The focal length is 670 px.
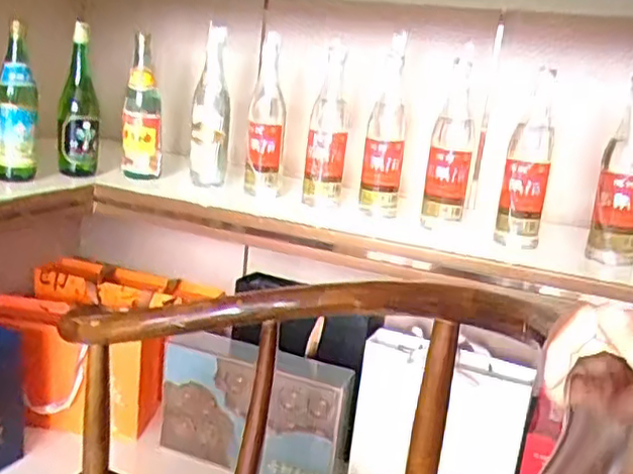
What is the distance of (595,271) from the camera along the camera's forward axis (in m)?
0.973

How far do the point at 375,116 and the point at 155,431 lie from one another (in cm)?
75.4

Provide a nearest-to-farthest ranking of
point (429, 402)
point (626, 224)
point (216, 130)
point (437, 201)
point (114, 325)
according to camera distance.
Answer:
point (429, 402)
point (114, 325)
point (626, 224)
point (437, 201)
point (216, 130)

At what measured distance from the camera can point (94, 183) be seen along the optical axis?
3.907 feet

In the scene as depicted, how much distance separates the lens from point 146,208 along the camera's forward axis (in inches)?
45.93

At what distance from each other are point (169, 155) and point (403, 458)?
33.50 inches

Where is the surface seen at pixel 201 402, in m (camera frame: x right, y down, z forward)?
(-0.219, 0.317, 1.278)

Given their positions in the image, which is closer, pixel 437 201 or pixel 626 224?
pixel 626 224

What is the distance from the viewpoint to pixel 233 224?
1.095 meters

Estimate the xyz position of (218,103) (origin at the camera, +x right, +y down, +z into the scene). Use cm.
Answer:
(-16.9, -23.1, 115.7)

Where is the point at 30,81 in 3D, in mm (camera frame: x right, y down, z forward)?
(-458, -250, 1078)

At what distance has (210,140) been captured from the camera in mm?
1183

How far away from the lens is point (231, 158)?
3.934 ft

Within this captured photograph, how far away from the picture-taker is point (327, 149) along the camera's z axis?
112.3 centimetres

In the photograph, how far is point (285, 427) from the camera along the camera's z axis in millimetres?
1231

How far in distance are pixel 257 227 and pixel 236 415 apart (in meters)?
0.390

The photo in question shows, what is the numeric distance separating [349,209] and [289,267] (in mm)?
293

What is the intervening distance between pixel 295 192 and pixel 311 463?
505 millimetres

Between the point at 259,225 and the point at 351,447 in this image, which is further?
the point at 351,447

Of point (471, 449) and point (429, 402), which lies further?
point (471, 449)

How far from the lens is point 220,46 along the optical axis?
113.3 cm

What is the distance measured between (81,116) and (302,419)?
0.662 metres

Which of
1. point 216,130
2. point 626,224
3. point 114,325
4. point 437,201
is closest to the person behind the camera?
point 114,325
